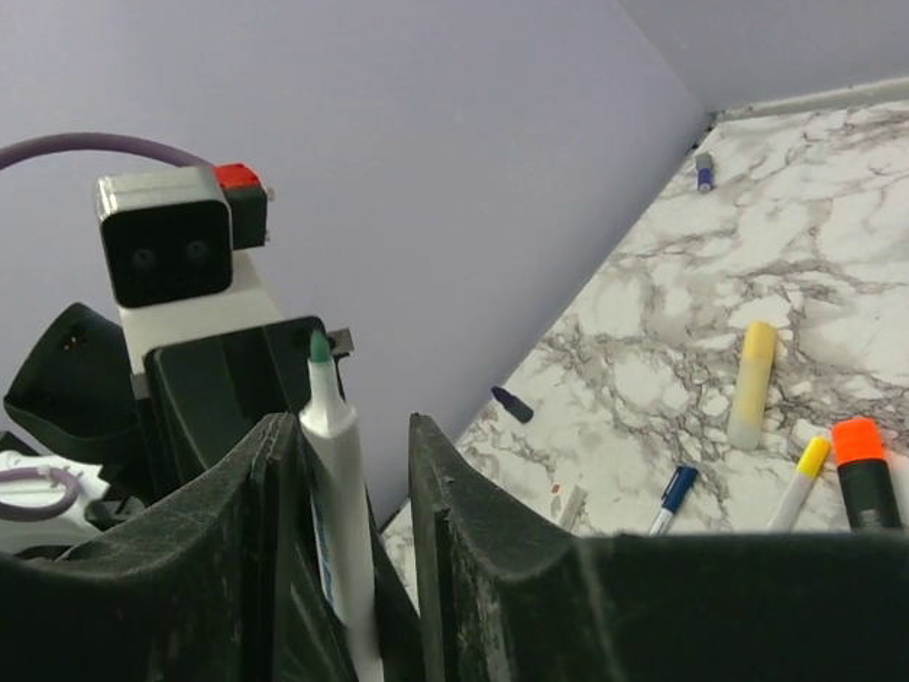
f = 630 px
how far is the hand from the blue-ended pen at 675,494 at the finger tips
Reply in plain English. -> The gap is 445 millimetres.
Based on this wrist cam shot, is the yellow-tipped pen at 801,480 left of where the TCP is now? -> no
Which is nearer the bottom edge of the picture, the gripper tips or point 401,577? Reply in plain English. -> Point 401,577 is closer to the bottom edge than the gripper tips.
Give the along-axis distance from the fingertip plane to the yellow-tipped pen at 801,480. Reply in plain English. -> About 124 millimetres.
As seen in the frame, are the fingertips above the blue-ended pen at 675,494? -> Yes.
